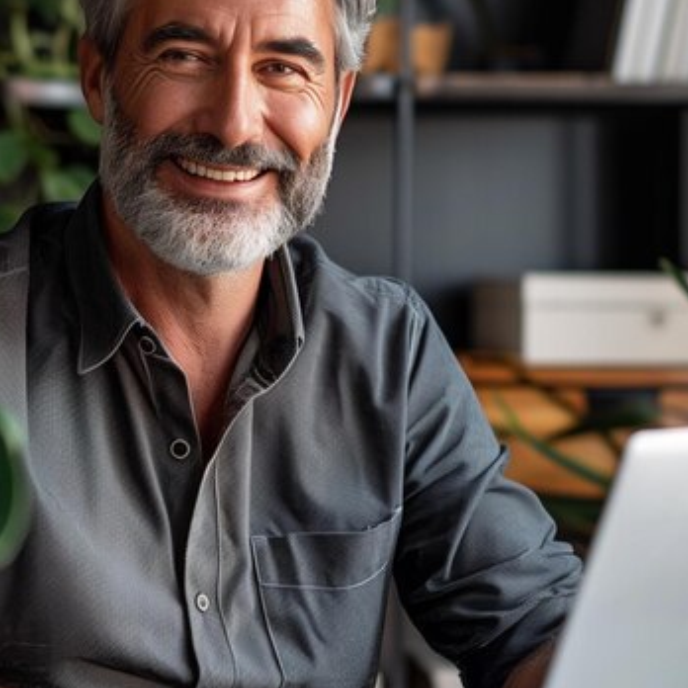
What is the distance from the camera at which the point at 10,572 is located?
1.72 m

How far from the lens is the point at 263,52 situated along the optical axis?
194 centimetres

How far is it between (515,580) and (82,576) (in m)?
0.36

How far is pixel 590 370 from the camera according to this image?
10.2 feet

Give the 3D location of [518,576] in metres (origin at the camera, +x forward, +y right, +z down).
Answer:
(1.79, 0.14, 0.19)

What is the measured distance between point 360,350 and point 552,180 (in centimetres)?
160

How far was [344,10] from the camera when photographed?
2.03m

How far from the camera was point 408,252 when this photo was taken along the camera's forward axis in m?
3.09

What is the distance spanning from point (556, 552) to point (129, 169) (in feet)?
1.70

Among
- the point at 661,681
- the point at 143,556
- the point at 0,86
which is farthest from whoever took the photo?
the point at 0,86

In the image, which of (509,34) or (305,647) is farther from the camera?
(509,34)

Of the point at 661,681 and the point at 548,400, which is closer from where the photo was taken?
the point at 661,681

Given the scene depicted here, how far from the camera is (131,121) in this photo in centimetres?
197

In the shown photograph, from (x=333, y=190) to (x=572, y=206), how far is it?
0.39 m

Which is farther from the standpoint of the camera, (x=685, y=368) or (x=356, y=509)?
(x=685, y=368)

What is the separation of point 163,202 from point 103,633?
409mm

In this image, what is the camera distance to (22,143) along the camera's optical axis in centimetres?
298

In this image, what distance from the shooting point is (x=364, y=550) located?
6.01ft

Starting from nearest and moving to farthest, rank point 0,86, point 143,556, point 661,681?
1. point 661,681
2. point 143,556
3. point 0,86

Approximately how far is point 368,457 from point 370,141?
1.59 meters

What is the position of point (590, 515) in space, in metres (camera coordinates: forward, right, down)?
(2.58, 0.29, 0.20)

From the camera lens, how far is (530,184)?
136 inches

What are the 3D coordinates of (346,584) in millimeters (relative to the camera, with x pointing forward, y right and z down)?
(1823, 2, 203)
